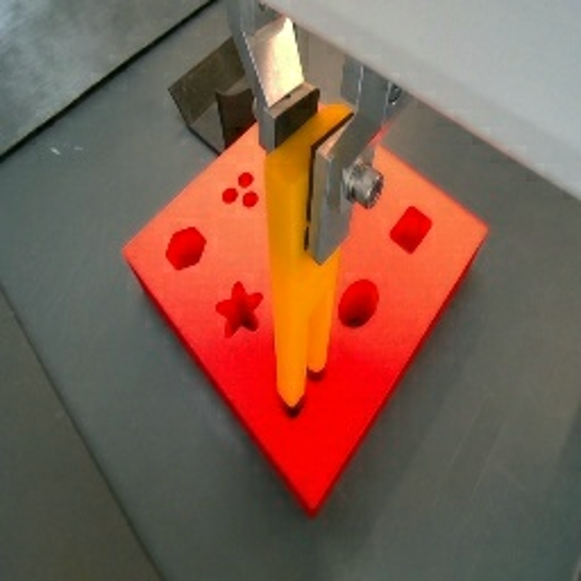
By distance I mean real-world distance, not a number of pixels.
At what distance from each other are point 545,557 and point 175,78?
21.67 inches

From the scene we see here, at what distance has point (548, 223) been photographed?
36.2 centimetres

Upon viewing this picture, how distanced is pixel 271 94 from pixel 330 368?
17.2cm

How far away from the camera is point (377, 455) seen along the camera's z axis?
28.2cm

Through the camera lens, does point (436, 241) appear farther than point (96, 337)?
No

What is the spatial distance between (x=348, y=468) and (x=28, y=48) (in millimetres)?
530

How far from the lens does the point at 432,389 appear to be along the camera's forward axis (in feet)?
0.99

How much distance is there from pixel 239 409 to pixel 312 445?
0.178ft

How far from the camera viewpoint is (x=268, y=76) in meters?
0.12

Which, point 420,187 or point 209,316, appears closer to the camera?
point 209,316

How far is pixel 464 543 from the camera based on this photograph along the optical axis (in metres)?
0.26

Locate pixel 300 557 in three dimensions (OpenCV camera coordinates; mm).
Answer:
(12, 144, 257)

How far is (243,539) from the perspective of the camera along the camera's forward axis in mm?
263

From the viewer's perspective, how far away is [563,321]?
31.9cm

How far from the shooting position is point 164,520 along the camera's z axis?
27.1cm

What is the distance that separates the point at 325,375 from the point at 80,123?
42.0cm

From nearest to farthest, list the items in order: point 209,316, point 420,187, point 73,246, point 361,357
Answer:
1. point 361,357
2. point 209,316
3. point 420,187
4. point 73,246

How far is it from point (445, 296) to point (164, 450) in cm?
24.6

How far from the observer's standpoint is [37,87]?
1.491 feet

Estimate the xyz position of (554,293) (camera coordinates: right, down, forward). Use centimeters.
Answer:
(25.5, 0.1, 33.0)

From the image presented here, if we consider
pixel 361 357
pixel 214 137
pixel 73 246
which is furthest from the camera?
pixel 214 137

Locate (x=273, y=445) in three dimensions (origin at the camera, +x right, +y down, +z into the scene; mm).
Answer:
(-7, 78, 241)

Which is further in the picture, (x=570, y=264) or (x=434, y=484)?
(x=570, y=264)
